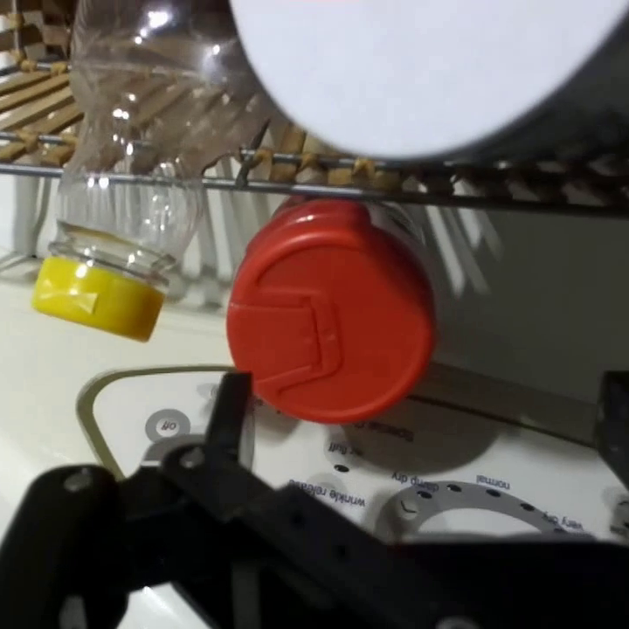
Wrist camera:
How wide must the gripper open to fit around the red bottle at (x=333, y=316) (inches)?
Just about 2.4 inches.
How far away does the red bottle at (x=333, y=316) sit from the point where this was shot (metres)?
Its depth is about 0.191 metres.
